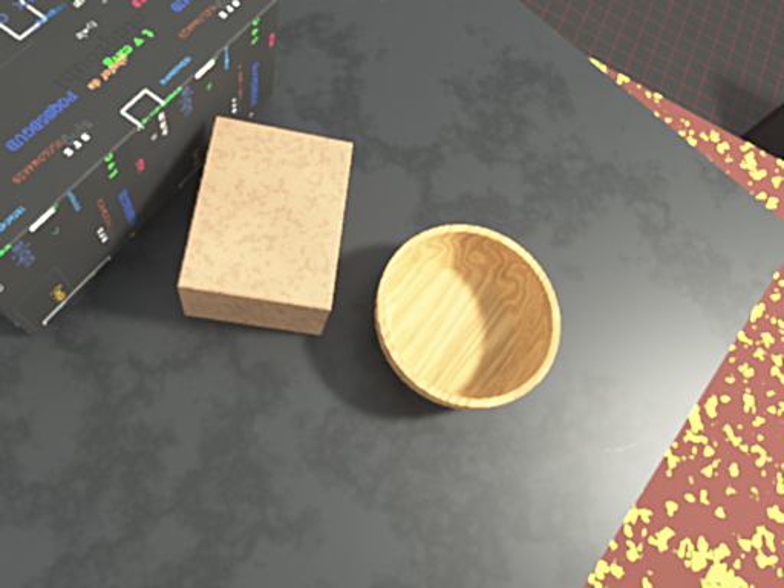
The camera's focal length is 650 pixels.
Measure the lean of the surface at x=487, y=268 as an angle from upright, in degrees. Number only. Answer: 29
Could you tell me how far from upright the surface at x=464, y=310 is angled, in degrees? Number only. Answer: 90
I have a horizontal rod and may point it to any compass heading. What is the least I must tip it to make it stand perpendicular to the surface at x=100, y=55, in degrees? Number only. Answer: 90
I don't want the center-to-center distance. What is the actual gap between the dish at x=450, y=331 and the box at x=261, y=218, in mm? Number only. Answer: 22
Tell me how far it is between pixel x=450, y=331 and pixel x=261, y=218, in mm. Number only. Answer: 113
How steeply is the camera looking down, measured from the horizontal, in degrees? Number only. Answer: 67
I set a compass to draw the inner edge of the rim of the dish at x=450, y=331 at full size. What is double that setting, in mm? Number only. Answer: 84
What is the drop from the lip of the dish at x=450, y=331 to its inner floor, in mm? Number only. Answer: 29
